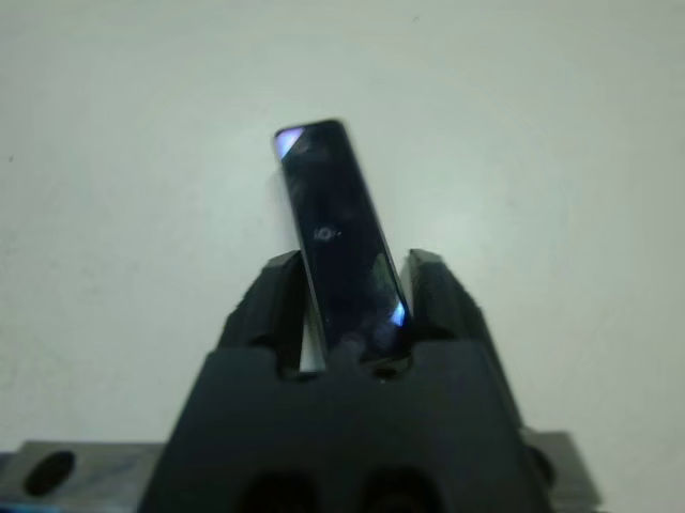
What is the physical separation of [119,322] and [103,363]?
1.6 cm

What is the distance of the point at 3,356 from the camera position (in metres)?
0.116

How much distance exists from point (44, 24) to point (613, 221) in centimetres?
31.4

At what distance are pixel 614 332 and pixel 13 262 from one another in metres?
0.245

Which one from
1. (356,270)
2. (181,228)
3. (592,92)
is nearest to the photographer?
(356,270)

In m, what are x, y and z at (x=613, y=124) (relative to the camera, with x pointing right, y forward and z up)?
(0.128, 0.153, 0.074)

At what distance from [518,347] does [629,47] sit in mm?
186

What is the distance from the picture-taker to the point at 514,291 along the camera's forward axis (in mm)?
128

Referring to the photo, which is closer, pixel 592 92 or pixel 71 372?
pixel 71 372

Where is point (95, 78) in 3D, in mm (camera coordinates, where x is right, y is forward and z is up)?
(-129, 156, 99)

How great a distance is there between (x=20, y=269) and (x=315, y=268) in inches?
4.95

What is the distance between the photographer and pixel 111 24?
167 mm

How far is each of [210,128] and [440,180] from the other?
10.9 centimetres

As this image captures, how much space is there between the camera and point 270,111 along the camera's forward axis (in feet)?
0.498

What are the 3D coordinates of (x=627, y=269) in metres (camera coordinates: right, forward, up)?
(0.114, 0.131, 0.002)

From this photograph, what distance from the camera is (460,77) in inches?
6.30

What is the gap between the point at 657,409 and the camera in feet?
0.375

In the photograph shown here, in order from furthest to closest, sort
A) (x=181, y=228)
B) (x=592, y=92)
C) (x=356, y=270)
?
(x=592, y=92)
(x=181, y=228)
(x=356, y=270)

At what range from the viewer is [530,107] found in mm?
155

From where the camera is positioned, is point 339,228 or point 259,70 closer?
point 339,228

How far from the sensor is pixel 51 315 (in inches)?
4.77

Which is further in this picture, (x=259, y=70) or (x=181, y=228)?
(x=259, y=70)

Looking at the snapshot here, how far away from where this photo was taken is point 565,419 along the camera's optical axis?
113 millimetres
